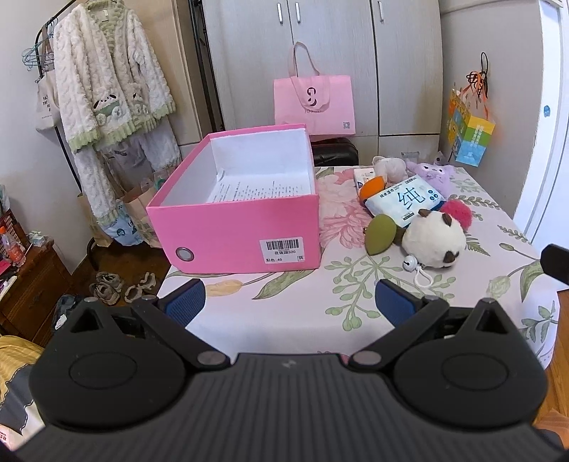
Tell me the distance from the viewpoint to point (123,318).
78 mm
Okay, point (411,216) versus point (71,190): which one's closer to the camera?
point (411,216)
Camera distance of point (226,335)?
263 mm
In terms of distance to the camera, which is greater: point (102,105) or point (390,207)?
point (102,105)
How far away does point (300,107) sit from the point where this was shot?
971 mm
